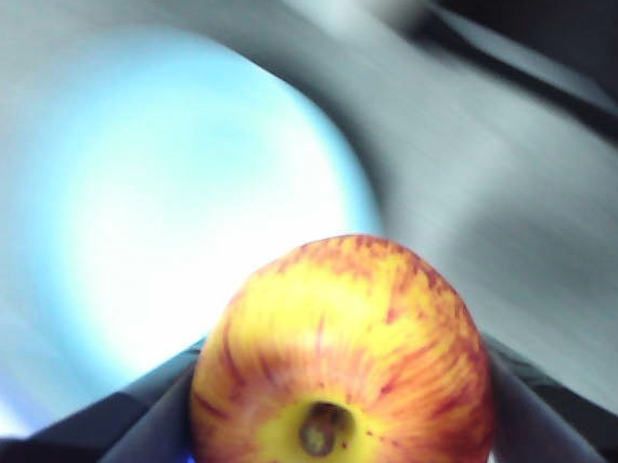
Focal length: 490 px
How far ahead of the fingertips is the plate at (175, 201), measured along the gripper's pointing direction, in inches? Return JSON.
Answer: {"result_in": 5.6}
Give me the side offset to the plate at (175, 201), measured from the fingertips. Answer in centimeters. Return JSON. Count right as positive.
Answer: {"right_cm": -9.2}
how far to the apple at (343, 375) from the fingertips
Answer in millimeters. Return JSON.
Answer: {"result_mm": 45}
